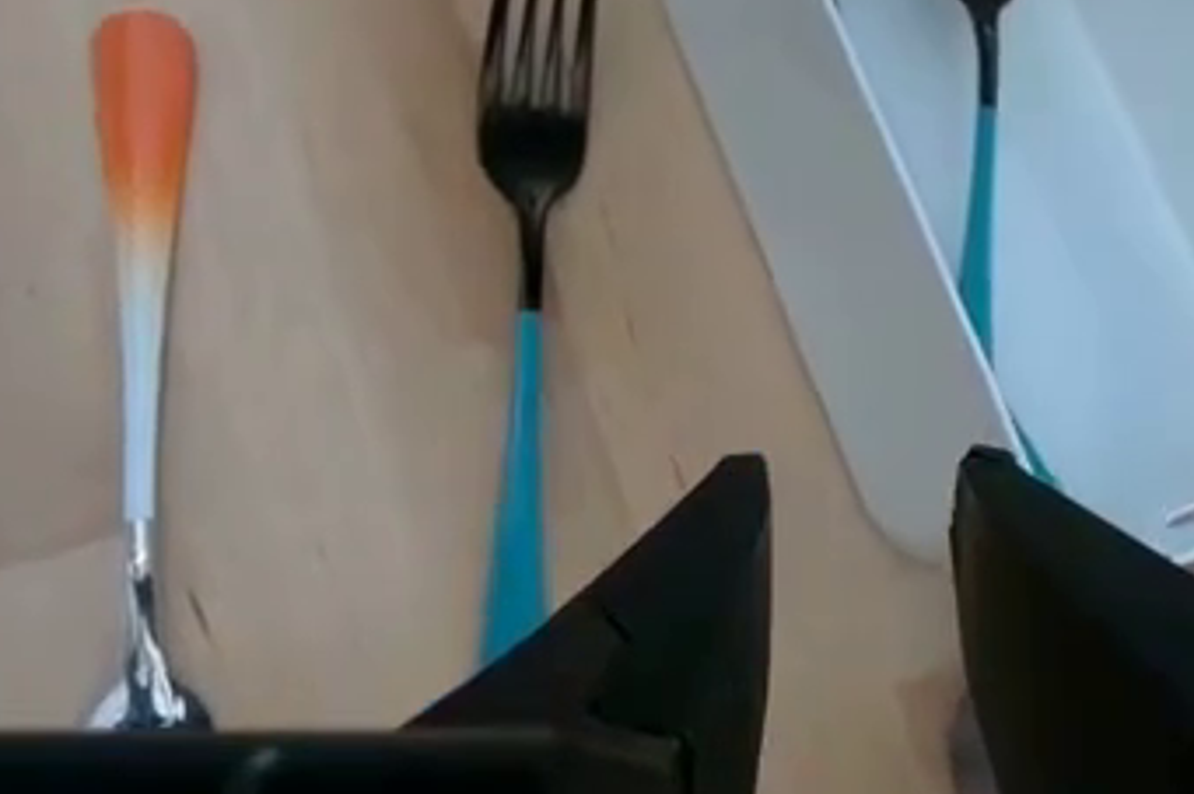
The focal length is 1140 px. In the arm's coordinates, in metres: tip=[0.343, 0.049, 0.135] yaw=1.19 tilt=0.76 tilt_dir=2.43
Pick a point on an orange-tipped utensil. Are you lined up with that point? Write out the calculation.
Orange-tipped utensil: at (138, 47)
Going straight down, the gripper lands at: (608, 612)
Offset right in the picture ≈ -0.110 m
Offset up in the picture ≈ 0.116 m
Picture right, in the arm's axes = (cos(yaw), sin(yaw)) = (cos(1.19), sin(1.19)) = (0.372, 0.928)
Picture up, in the arm's axes = (-sin(yaw), cos(yaw)) = (-0.928, 0.372)
Move = offset right × picture right + offset up × picture up = -0.110 × (0.372, 0.928) + 0.116 × (-0.928, 0.372) = (-0.149, -0.059) m
Goal = tip + move = (0.343, 0.049) + (-0.149, -0.059) = (0.194, -0.010) m
Distance to move = √((-0.149)² + (-0.059)²) = 0.160 m
Lined up (within 0.02 m)? 0.160 ≥ 0.02, so no
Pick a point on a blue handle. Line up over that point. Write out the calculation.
Blue handle: at (519, 557)
Going straight down, the gripper lands at: (608, 612)
Offset right in the picture ≈ -0.020 m
Offset up in the picture ≈ 0.012 m
Picture right, in the arm's axes = (cos(yaw), sin(yaw)) = (cos(1.19), sin(1.19)) = (0.372, 0.928)
Picture up, in the arm's axes = (-sin(yaw), cos(yaw)) = (-0.928, 0.372)
Move = offset right × picture right + offset up × picture up = -0.020 × (0.372, 0.928) + 0.012 × (-0.928, 0.372) = (-0.019, -0.014) m
Goal = tip + move = (0.343, 0.049) + (-0.019, -0.014) = (0.324, 0.035) m
Distance to move = √((-0.019)² + (-0.014)²) = 0.024 m
Already lined up (within 0.02 m)? 0.024 ≥ 0.02, so no
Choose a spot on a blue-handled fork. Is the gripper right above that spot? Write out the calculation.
Blue-handled fork: at (537, 64)
Going straight down, the gripper lands at: (608, 612)
Offset right in the picture ≈ -0.024 m
Offset up in the picture ≈ 0.129 m
Picture right, in the arm's axes = (cos(yaw), sin(yaw)) = (cos(1.19), sin(1.19)) = (0.372, 0.928)
Picture up, in the arm's axes = (-sin(yaw), cos(yaw)) = (-0.928, 0.372)
Move = offset right × picture right + offset up × picture up = -0.024 × (0.372, 0.928) + 0.129 × (-0.928, 0.372) = (-0.129, 0.026) m
Goal = tip + move = (0.343, 0.049) + (-0.129, 0.026) = (0.214, 0.075) m
Distance to move = √((-0.129)² + 0.026²) = 0.132 m
Lined up (within 0.02 m)? 0.132 ≥ 0.02, so no
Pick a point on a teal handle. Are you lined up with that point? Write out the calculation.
Teal handle: at (989, 113)
Going straight down, the gripper lands at: (608, 612)
Offset right in the picture ≈ 0.090 m
Offset up in the picture ≈ 0.125 m
Picture right, in the arm's axes = (cos(yaw), sin(yaw)) = (cos(1.19), sin(1.19)) = (0.372, 0.928)
Picture up, in the arm's axes = (-sin(yaw), cos(yaw)) = (-0.928, 0.372)
Move = offset right × picture right + offset up × picture up = 0.090 × (0.372, 0.928) + 0.125 × (-0.928, 0.372) = (-0.083, 0.130) m
Goal = tip + move = (0.343, 0.049) + (-0.083, 0.130) = (0.260, 0.179) m
Distance to move = √((-0.083)² + 0.130²) = 0.154 m
Lined up (within 0.02 m)? 0.154 ≥ 0.02, so no
